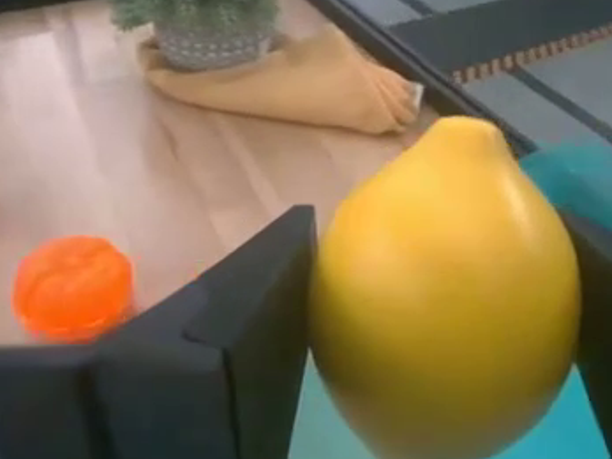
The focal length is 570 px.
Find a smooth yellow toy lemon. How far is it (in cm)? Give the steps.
Location: (445, 292)
Edges: (361, 186), (527, 427)
Size in the image = sqrt((527 - 361)^2 + (427 - 186)^2) = 293 px
Real size: about 4.4 cm
Distance = focal length * real size / size in the image = 570 * 4.4 / 293 = 8.6 cm
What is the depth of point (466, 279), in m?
0.080
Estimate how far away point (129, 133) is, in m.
0.410
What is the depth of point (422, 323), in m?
0.080
